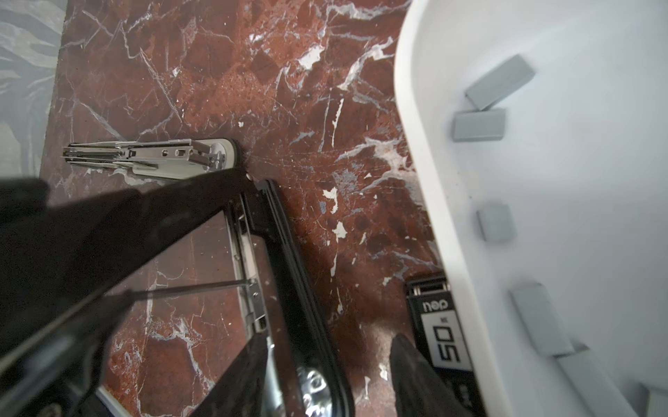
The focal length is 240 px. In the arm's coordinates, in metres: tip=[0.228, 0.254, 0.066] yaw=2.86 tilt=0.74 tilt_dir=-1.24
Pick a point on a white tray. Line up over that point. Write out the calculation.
White tray: at (423, 169)
Spot straight below the gripper: (366, 307)
Offset right in the image ≈ 0.041 m
Offset up in the image ≈ 0.060 m
Image right, in the arm's axes = (cos(yaw), sin(yaw)) = (cos(2.86), sin(2.86)) = (-0.961, 0.278)
Image up, in the arm's axes = (-sin(yaw), cos(yaw)) = (-0.278, -0.961)
Move = offset right × image right + offset up × image up = 0.041 × (-0.961, 0.278) + 0.060 × (-0.278, -0.961) = (-0.056, -0.046) m
Goal = tip + move = (0.228, 0.254) + (-0.056, -0.046) = (0.172, 0.208) m
Distance to move = √((-0.056)² + (-0.046)²) = 0.072 m
Lined up to begin with (within 0.02 m)? 0.072 ≥ 0.02, so no
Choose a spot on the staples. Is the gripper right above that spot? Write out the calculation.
Staples: at (478, 124)
Spot straight below the gripper: (366, 307)
Offset right in the image ≈ 0.065 m
Offset up in the image ≈ 0.094 m
Image right, in the arm's axes = (cos(yaw), sin(yaw)) = (cos(2.86), sin(2.86)) = (-0.961, 0.278)
Image up, in the arm's axes = (-sin(yaw), cos(yaw)) = (-0.278, -0.961)
Move = offset right × image right + offset up × image up = 0.065 × (-0.961, 0.278) + 0.094 × (-0.278, -0.961) = (-0.089, -0.072) m
Goal = tip + move = (0.228, 0.254) + (-0.089, -0.072) = (0.139, 0.182) m
Distance to move = √((-0.089)² + (-0.072)²) = 0.114 m
Lined up (within 0.02 m)? 0.114 ≥ 0.02, so no
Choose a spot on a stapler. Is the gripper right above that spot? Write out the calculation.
Stapler: at (289, 260)
Spot straight below the gripper: (366, 307)
Offset right in the image ≈ -0.040 m
Offset up in the image ≈ 0.028 m
Image right, in the arm's axes = (cos(yaw), sin(yaw)) = (cos(2.86), sin(2.86)) = (-0.961, 0.278)
Image up, in the arm's axes = (-sin(yaw), cos(yaw)) = (-0.278, -0.961)
Move = offset right × image right + offset up × image up = -0.040 × (-0.961, 0.278) + 0.028 × (-0.278, -0.961) = (0.031, -0.038) m
Goal = tip + move = (0.228, 0.254) + (0.031, -0.038) = (0.259, 0.216) m
Distance to move = √(0.031² + (-0.038)²) = 0.049 m
Lined up (within 0.02 m)? 0.049 ≥ 0.02, so no
